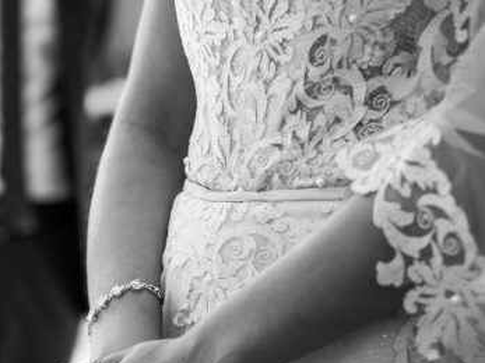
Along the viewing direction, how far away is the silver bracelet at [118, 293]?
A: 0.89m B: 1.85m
B
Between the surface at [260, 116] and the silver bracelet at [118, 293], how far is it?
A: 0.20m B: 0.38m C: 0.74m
A
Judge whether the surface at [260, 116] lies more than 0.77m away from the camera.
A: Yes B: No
A
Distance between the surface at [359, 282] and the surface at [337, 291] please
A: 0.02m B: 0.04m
A
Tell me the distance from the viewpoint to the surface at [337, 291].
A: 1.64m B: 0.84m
A
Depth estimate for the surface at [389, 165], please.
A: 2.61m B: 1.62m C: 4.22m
B
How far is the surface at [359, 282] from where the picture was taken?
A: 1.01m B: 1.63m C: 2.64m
B
